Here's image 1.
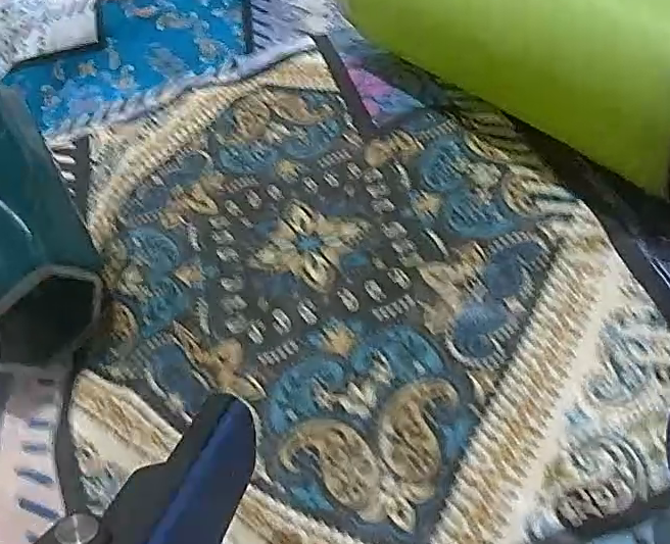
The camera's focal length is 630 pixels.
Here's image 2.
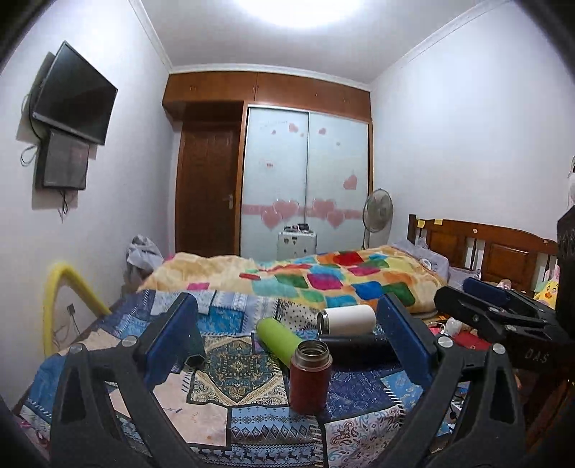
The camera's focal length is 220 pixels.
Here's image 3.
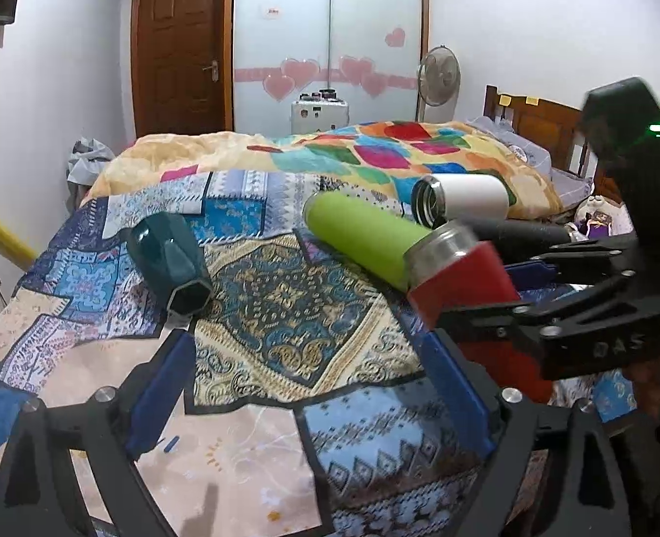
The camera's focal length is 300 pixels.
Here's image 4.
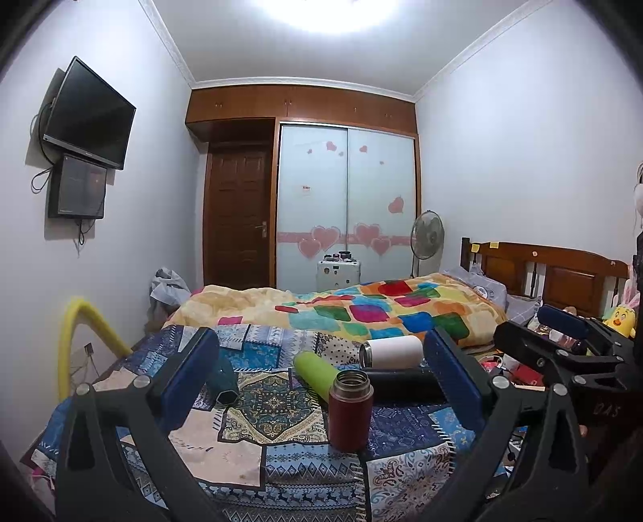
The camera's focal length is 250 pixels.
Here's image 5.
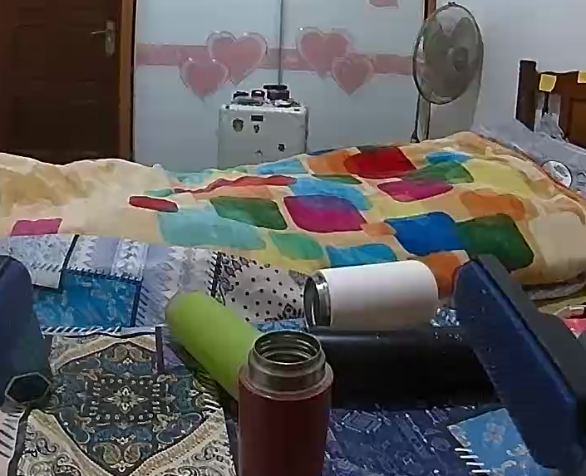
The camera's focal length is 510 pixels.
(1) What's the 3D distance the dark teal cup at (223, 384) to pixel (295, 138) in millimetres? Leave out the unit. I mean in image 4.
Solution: 2387
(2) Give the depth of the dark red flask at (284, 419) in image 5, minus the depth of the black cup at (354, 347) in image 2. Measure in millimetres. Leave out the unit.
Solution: -79
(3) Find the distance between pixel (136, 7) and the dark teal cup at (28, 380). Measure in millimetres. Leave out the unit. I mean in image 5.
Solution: 2096
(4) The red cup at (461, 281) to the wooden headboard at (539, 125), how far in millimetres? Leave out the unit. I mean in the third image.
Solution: 1608
